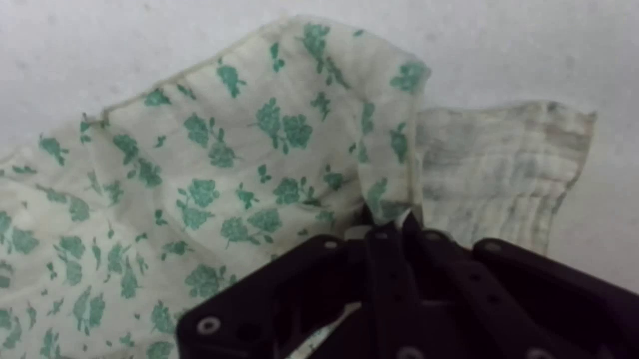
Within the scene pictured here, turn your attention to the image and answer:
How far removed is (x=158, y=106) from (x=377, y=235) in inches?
4.20

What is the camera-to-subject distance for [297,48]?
0.146 meters

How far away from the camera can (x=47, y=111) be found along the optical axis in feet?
0.512

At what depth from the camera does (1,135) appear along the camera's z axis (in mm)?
164

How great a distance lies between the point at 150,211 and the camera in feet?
0.580

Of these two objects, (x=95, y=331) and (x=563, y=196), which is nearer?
(x=563, y=196)

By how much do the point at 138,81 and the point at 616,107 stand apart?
0.199m

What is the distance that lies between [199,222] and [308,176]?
57mm

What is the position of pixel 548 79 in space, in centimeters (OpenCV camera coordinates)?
(9.0, -4.1, 14.7)

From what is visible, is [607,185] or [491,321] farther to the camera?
[607,185]

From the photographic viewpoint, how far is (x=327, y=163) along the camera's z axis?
163mm

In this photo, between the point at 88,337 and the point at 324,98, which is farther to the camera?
the point at 88,337

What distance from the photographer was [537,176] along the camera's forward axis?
16.6 cm

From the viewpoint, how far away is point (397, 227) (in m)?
0.142

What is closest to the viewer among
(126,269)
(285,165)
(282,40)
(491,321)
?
(491,321)

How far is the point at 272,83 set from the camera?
15.2 centimetres

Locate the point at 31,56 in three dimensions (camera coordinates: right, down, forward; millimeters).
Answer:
(-113, -49, 143)

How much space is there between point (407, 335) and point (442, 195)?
0.104m

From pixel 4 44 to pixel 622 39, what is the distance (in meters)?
0.237

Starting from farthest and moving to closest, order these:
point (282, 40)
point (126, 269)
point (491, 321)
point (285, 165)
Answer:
point (126, 269), point (285, 165), point (282, 40), point (491, 321)

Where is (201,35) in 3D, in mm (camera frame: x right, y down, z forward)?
(-46, -56, 141)

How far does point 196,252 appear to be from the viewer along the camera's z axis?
0.596 feet

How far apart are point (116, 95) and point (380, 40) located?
0.112 metres
